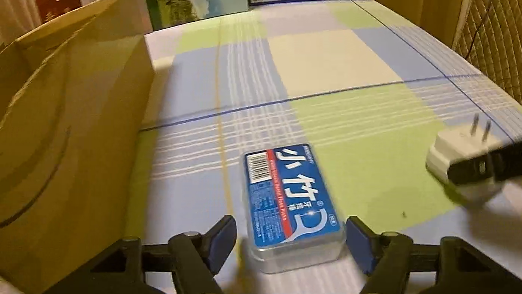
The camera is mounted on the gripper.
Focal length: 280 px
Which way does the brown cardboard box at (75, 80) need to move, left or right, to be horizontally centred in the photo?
right
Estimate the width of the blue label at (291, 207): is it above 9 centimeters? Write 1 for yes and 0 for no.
0
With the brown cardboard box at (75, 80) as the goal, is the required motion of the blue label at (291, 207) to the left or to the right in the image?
left
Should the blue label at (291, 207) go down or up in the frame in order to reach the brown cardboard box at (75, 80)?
up
